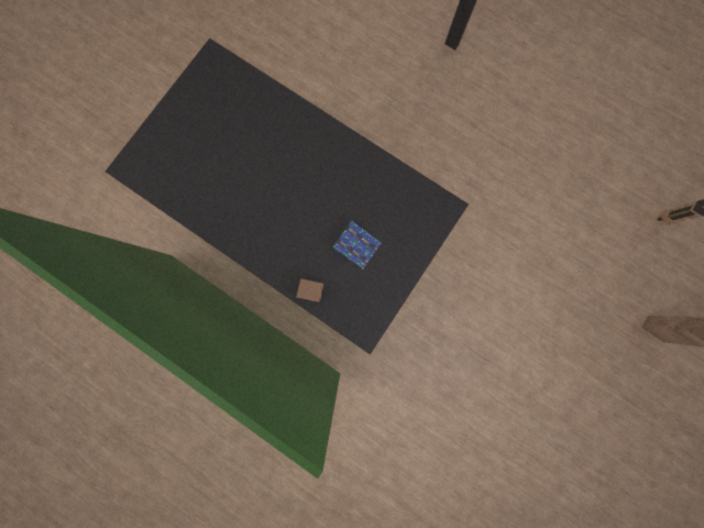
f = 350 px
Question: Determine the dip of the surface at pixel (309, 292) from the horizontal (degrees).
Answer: 0

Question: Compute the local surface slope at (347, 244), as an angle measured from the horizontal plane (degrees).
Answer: 11

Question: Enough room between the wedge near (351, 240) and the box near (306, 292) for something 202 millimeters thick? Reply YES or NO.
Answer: NO

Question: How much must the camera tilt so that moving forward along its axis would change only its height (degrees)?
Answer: 7

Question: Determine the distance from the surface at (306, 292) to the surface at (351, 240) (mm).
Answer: 227

